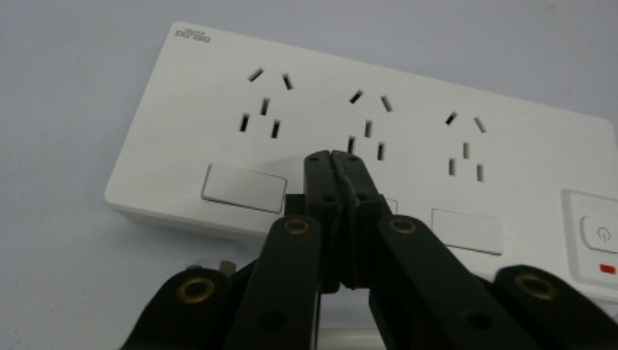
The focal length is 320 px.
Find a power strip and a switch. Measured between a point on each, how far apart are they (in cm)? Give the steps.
Power strip: at (491, 164), depth ≈ 13.6 cm
Switch: at (241, 187), depth ≈ 11.8 cm
Difference across the image ≈ 10.5 cm
Depth difference = 13.6 - 11.8 = 1.8 cm
Total distance = √(difference across the image² + depth difference²) = √(10.5² + 1.8²) = 10.7 cm
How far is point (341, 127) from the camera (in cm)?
13.2
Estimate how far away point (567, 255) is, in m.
0.13
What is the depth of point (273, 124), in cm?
12.9
